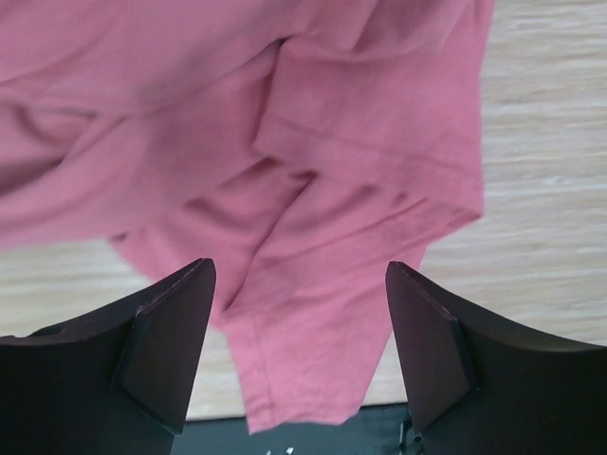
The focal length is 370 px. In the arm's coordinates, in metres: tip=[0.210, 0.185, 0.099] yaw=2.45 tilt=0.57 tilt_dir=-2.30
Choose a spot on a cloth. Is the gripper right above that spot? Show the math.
Cloth: pixel (289, 141)
Going straight down, the gripper lands at: (297, 214)
Offset right in the image: about -0.004 m
Offset up in the image: about 0.044 m
Image right, in the arm's axes = (cos(yaw), sin(yaw)) = (cos(2.45), sin(2.45)) = (-0.770, 0.638)
Image up, in the arm's axes = (-sin(yaw), cos(yaw)) = (-0.638, -0.770)
Move = offset right * image right + offset up * image up = -0.004 * (-0.770, 0.638) + 0.044 * (-0.638, -0.770) = (-0.025, -0.036) m
New position = tip + move = (0.210, 0.185) + (-0.025, -0.036) = (0.185, 0.149) m
Distance to move = sqrt((-0.025)^2 + (-0.036)^2) = 0.044 m
Lined up (within 0.02 m)? 0.044 >= 0.02, so no
